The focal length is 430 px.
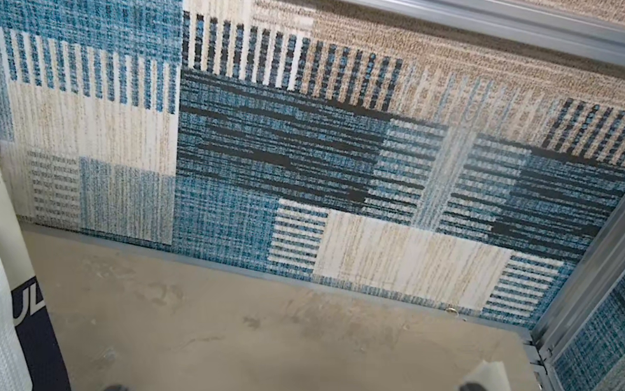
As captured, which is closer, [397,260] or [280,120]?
[280,120]

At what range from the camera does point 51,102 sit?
518 mm

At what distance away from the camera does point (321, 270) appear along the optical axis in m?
0.64

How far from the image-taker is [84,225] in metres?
0.62

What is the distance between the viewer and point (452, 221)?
58.6cm

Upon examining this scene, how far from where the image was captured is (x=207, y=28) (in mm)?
461

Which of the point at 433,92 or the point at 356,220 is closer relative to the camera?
the point at 433,92

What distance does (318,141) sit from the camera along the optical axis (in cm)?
53.2

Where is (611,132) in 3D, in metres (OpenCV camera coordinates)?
(0.340, -0.068, 0.504)

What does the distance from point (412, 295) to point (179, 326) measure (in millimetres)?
339

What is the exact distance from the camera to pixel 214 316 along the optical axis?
21.49 inches

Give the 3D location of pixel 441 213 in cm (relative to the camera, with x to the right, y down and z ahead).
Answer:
(16.9, 2.1, 58.0)

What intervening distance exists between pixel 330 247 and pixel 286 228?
6.9 centimetres

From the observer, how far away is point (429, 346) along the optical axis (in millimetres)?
581

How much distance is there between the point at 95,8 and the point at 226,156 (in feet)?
0.71

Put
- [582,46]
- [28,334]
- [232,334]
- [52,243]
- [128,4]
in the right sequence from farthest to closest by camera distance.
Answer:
1. [52,243]
2. [232,334]
3. [128,4]
4. [582,46]
5. [28,334]

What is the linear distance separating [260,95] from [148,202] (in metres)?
0.23

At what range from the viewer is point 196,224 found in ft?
2.00

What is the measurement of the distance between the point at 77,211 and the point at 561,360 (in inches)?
28.64

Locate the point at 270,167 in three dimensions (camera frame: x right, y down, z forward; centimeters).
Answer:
(-5.6, -3.5, 55.5)

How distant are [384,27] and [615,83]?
0.26m

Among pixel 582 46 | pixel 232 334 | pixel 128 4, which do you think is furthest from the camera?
pixel 232 334

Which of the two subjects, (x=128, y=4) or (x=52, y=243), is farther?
(x=52, y=243)
